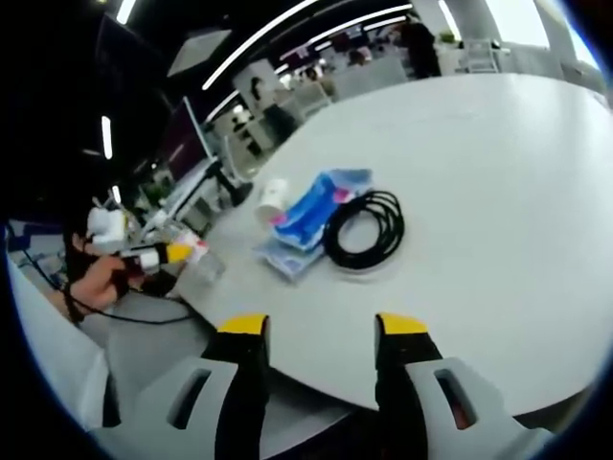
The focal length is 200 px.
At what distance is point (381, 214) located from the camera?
26.4cm

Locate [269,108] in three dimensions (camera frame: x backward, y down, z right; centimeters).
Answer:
(-315.8, -209.3, -82.7)

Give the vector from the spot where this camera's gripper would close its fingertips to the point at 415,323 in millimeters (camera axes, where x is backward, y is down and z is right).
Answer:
(43, -6, 39)

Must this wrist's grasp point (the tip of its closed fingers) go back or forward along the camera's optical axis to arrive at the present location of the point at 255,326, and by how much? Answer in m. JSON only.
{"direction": "back", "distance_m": 0.040}

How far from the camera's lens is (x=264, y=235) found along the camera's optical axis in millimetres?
389

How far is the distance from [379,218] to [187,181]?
62.8 centimetres

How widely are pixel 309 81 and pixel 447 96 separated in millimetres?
2718

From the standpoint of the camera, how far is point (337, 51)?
7.813 ft

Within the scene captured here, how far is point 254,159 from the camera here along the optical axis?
4021 mm

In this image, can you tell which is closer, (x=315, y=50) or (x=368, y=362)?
(x=368, y=362)

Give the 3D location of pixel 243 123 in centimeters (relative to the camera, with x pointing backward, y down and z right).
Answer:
(-382.6, -222.1, -156.3)

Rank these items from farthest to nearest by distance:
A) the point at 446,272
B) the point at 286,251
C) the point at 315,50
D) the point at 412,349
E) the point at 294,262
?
the point at 315,50
the point at 286,251
the point at 294,262
the point at 446,272
the point at 412,349

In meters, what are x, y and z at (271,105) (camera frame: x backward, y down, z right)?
(-3.127, -2.135, -0.789)

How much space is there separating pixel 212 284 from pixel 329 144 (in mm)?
484

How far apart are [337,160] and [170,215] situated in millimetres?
445

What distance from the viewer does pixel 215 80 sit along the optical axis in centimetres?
322.7

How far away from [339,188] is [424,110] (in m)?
0.402

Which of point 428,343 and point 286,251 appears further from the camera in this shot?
point 286,251

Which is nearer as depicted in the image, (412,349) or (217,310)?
(412,349)

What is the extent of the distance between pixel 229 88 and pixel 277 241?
4623 millimetres

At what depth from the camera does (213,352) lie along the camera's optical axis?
6.5cm

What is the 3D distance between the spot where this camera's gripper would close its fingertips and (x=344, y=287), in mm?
101

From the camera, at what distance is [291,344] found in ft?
0.659

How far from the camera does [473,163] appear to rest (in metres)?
0.242

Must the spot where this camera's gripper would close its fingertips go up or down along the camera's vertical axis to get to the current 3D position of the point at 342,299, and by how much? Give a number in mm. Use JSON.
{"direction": "down", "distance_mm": 27}

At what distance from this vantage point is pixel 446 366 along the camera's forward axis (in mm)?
50

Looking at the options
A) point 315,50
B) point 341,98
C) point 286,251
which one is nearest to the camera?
point 286,251
